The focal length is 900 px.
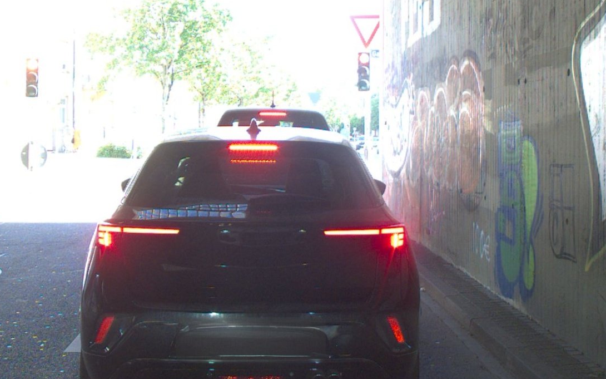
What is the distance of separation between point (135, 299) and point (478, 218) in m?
5.41

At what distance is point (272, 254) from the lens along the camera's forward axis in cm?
428

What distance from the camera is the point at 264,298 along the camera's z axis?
14.2 feet

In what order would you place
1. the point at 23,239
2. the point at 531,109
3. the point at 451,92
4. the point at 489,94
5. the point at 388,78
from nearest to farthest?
1. the point at 531,109
2. the point at 489,94
3. the point at 451,92
4. the point at 23,239
5. the point at 388,78

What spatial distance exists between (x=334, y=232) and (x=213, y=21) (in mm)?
55087

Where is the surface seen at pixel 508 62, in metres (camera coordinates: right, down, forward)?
(1.83, -1.08, 7.96)

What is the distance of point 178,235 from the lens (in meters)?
4.37

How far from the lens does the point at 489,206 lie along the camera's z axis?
8.64 meters

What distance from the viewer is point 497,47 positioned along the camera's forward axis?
8.29 m

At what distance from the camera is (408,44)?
1315 cm

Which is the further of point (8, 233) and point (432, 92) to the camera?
point (8, 233)

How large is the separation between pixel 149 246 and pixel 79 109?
191 feet

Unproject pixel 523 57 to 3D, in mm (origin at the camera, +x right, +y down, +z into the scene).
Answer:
(1843, -1050, 7443)

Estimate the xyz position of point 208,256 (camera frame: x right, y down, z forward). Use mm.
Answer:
(-453, 303, 4318)

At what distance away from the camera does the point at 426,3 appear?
11.7m

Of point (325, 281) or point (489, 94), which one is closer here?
point (325, 281)

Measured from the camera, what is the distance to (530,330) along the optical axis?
22.1 feet

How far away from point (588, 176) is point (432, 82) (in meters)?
5.43

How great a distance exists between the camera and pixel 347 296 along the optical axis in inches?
171

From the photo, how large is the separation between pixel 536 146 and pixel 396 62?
737 cm

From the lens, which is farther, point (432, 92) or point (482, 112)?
point (432, 92)

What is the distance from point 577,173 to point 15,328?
436 cm

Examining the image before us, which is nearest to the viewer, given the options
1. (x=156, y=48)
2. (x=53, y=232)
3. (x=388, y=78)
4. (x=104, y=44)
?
(x=53, y=232)
